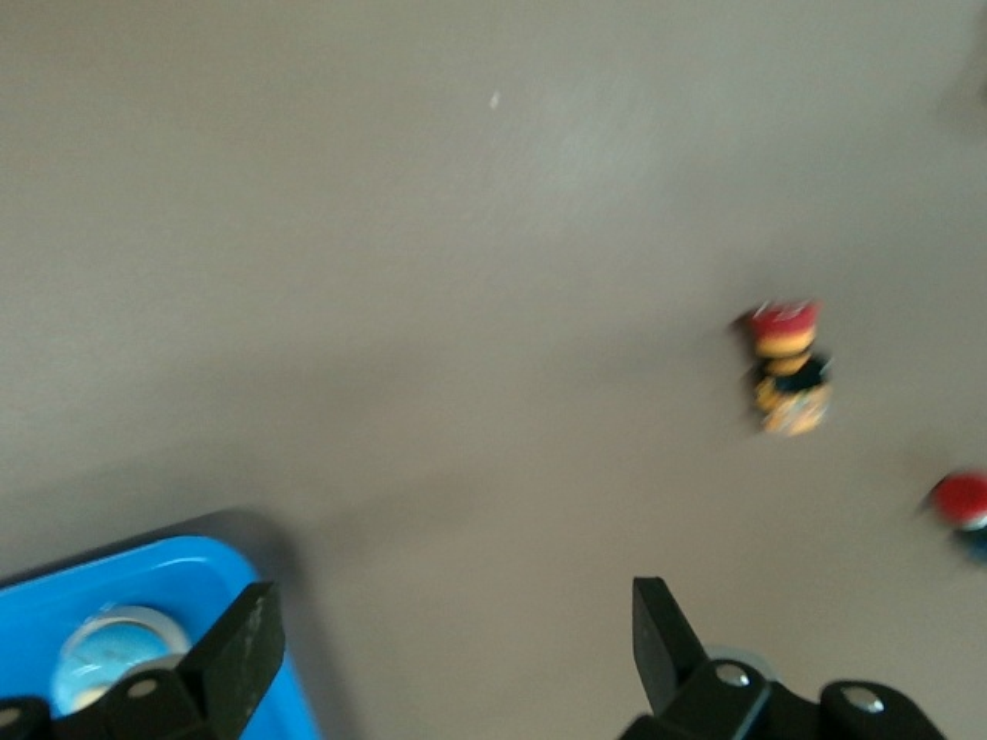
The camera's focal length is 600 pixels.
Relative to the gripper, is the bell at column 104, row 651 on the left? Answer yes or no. Yes
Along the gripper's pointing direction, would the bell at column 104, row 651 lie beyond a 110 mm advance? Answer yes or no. Yes
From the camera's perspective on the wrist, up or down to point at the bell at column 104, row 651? down
